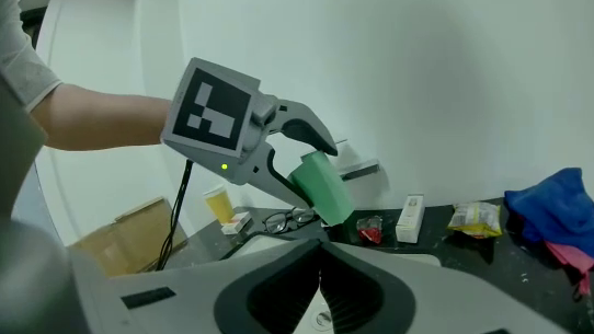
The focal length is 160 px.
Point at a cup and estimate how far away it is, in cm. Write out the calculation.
Location: (321, 186)
Edge pixels: (301, 160), (348, 217)
Size in pixels = √((348 − 301)² + (217 − 160)²) = 74 px
Real size ≈ 9.7 cm
Distance = focal length × real size ÷ size in pixels = 160 × 9.7 ÷ 74 = 21.0 cm
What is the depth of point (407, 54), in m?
0.243
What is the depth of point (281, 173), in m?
0.467
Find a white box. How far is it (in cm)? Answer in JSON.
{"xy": [409, 215], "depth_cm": 25.7}
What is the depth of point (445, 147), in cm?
26.2
